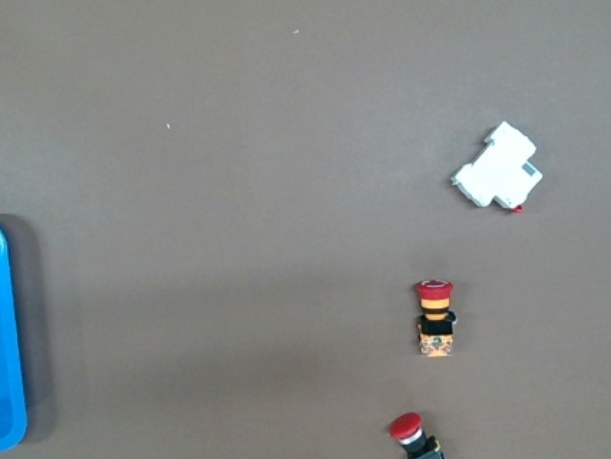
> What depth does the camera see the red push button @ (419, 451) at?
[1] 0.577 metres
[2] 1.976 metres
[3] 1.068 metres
[1]
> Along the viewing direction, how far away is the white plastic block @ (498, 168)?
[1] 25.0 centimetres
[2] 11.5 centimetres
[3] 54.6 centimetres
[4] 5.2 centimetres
[3]
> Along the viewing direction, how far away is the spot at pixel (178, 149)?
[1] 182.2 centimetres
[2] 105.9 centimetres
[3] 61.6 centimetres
[3]
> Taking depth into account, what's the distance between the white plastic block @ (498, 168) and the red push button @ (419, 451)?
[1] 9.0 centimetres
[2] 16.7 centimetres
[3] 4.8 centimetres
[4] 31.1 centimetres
[4]
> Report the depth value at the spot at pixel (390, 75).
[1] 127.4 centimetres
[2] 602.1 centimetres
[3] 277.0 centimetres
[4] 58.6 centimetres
[4]
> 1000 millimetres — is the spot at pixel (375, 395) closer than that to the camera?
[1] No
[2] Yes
[2]
